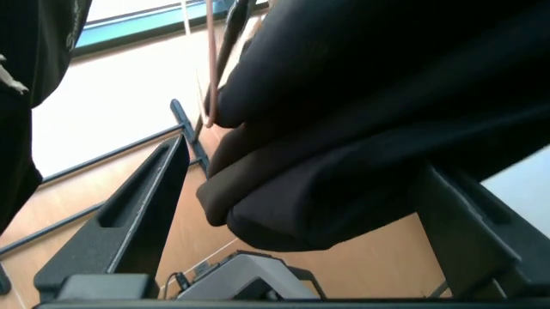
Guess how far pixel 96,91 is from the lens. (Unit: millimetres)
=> 1145 millimetres
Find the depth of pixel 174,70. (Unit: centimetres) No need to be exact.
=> 130 centimetres
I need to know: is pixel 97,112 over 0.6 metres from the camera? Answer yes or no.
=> yes
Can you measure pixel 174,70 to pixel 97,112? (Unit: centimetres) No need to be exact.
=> 37 centimetres
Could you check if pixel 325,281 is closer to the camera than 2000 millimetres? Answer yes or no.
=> yes
